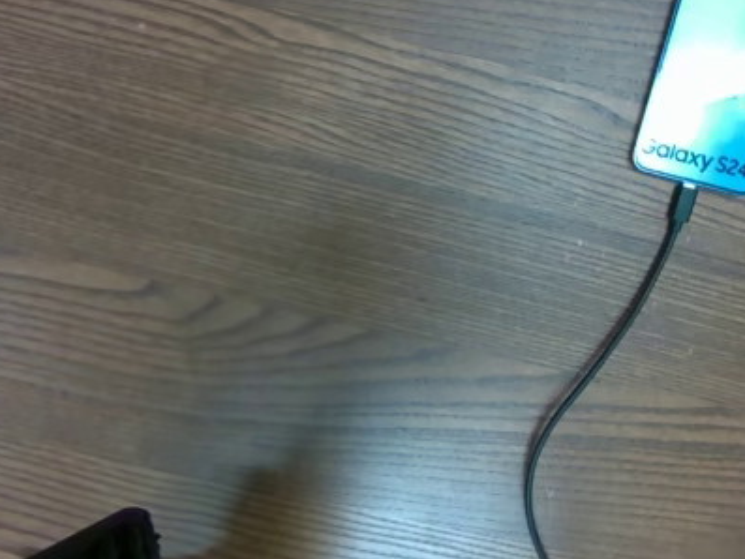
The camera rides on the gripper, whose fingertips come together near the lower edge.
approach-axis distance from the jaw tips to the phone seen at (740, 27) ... 29.9 centimetres
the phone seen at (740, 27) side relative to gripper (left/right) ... right
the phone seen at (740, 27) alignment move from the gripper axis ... right by 15.5 centimetres; up by 7.4 centimetres
